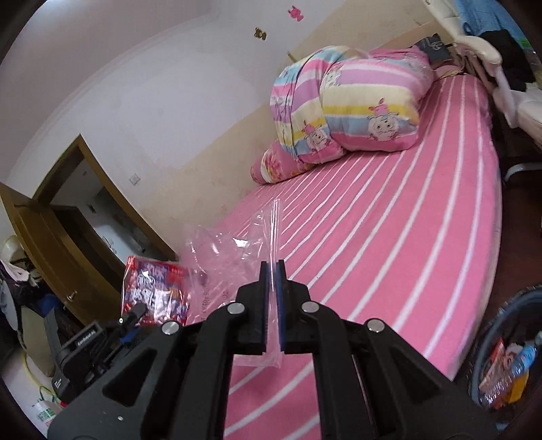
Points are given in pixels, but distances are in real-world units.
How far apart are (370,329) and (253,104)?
2.227 metres

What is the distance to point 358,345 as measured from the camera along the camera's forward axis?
0.065 metres

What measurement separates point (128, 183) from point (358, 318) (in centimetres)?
186.7

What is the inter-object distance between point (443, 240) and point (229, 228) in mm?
1046

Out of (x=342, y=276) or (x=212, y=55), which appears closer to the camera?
(x=342, y=276)

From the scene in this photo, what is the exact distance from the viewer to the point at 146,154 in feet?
5.011

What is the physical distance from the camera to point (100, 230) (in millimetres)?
2381

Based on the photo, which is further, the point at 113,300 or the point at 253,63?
the point at 253,63

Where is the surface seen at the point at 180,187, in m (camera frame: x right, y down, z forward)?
(-0.789, -0.265, 1.668)

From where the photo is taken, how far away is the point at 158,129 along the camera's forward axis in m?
1.559

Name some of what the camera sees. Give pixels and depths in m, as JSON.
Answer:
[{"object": "bundled pastel-striped cartoon-print quilt", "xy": [352, 105], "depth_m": 0.527}, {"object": "pink floral pillow", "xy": [274, 166], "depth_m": 1.118}, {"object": "pink striped bed", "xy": [390, 254], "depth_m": 0.295}]

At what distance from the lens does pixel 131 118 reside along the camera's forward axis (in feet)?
4.702

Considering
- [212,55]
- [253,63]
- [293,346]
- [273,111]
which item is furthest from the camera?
[253,63]

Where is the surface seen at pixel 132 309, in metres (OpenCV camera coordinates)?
(-0.158, 0.104, 0.182)

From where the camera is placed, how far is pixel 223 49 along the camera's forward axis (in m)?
1.733

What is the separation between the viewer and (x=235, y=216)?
1.279 m

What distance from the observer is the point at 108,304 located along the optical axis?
125.4 cm

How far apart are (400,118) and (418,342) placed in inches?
20.38
